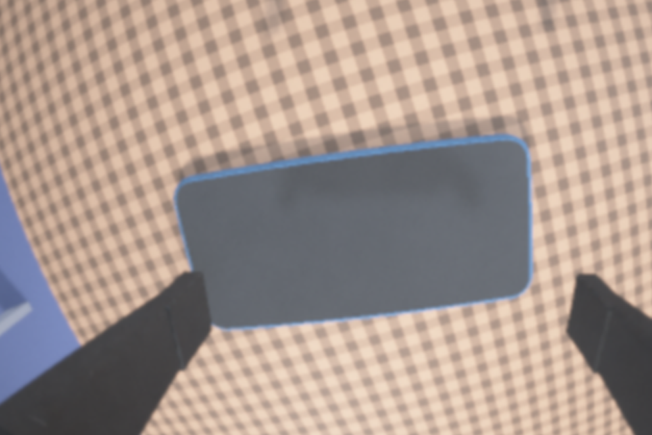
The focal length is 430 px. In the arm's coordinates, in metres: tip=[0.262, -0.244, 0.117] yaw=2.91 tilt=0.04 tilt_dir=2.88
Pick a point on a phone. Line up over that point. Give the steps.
Phone: at (362, 231)
Going straight down, the gripper lands at: (383, 229)
Offset right in the image ≈ -0.009 m
Offset up in the image ≈ -0.001 m
Image right, in the arm's axes = (cos(yaw), sin(yaw)) = (cos(2.91), sin(2.91)) = (-0.973, 0.230)
Image up, in the arm's axes = (-sin(yaw), cos(yaw)) = (-0.230, -0.973)
Move = offset right × image right + offset up × image up = -0.009 × (-0.973, 0.230) + (-0.001) × (-0.230, -0.973) = (0.009, -0.001) m
Goal = tip + move = (0.262, -0.244) + (0.009, -0.001) = (0.271, -0.245) m
Length of the move = √(0.009² + (-0.001)²) = 0.009 m
Lined up to begin with (within 0.02 m)? 0.009 < 0.02, so yes
